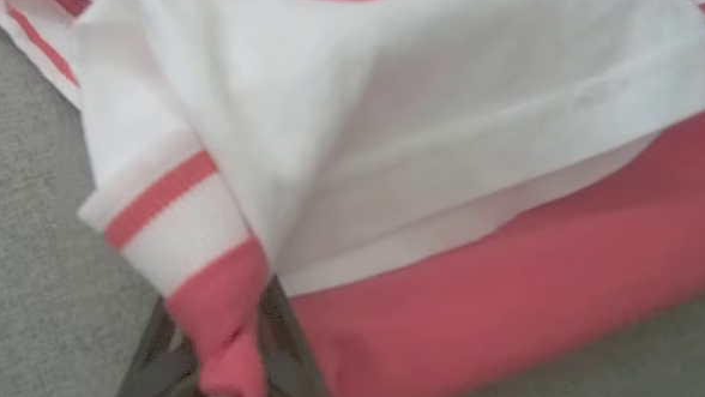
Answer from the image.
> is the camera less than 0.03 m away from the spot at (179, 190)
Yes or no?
No.
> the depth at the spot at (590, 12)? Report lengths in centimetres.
Approx. 12.8 cm.
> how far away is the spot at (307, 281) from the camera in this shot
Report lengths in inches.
Approx. 4.7 in.
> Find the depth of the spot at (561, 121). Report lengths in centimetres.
Approx. 12.8 cm.
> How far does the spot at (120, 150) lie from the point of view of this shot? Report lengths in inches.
Approx. 3.3 in.
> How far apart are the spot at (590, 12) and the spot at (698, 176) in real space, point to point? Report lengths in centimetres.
Approx. 6.6 cm.
